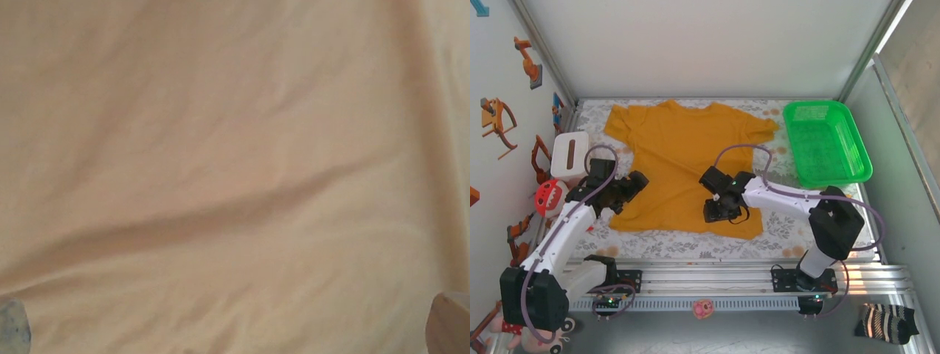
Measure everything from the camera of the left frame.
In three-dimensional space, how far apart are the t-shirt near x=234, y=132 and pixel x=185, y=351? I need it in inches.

Roughly 4 inches

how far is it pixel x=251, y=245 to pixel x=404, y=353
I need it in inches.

Roughly 7 inches

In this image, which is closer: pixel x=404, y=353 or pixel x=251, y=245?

Pixel x=251, y=245

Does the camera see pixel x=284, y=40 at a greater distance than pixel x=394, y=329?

No

